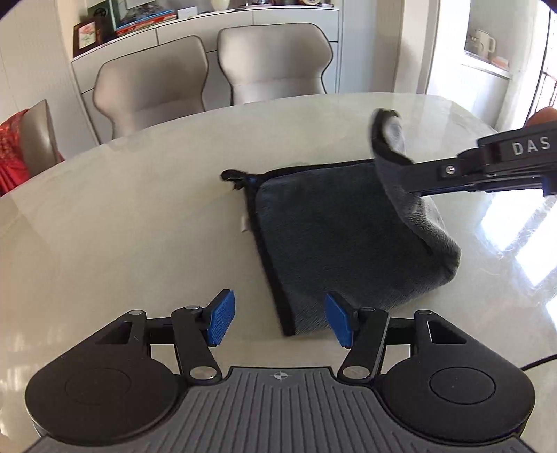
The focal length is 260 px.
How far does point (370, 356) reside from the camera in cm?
6.8

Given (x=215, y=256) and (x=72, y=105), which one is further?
(x=72, y=105)

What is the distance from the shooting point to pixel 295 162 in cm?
32.5

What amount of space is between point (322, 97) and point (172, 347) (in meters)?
0.506

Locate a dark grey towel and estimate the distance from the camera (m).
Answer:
[334,237], 0.232 m

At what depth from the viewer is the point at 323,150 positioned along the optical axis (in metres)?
0.341

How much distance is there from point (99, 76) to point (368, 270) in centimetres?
106.0

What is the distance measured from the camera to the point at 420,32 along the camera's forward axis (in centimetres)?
83.6

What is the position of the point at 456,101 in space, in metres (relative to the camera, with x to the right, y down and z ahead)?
(1.151, -0.867, 1.236)

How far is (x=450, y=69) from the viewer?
0.922 m

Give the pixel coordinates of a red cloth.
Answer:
(9, 152)

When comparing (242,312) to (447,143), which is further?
(447,143)

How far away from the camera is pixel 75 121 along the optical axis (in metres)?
0.865

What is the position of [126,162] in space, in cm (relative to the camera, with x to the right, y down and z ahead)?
(-24.3, -11.6, 35.3)

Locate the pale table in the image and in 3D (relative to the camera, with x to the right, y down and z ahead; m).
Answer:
(139, 223), at (-0.159, -0.014, 0.267)

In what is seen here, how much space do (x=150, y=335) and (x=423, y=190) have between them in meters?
0.164

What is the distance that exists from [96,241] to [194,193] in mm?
135

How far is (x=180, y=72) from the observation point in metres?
0.749

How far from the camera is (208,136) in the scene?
1.253ft

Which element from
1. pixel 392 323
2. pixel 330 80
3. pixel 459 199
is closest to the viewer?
pixel 392 323
